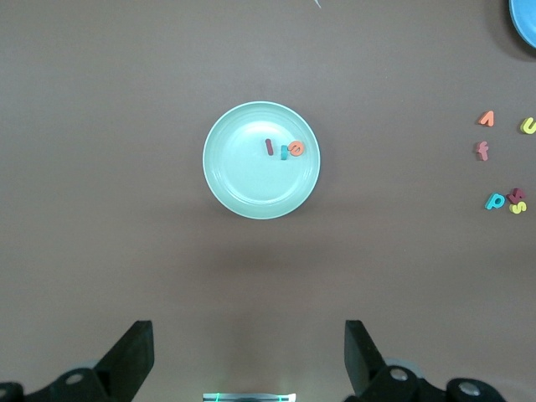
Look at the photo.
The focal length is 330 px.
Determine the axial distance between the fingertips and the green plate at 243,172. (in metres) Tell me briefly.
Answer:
0.411 metres.
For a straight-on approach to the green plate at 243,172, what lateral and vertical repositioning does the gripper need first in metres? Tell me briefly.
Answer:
You'd go 0.038 metres to the left and 0.082 metres up.
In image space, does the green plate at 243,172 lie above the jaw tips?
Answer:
Yes.
